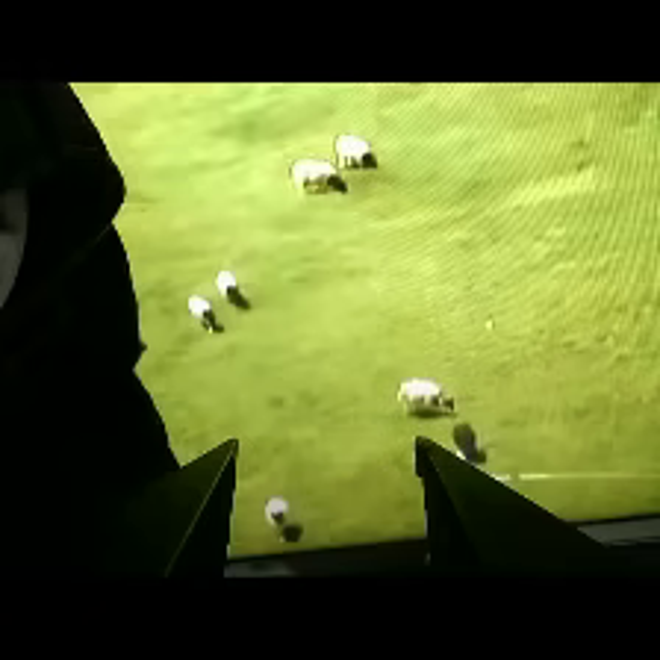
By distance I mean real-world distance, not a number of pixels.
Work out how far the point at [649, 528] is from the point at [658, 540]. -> 7 millimetres
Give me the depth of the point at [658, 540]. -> 314 millimetres
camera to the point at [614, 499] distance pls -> 307 millimetres
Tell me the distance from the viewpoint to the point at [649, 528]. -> 313 millimetres
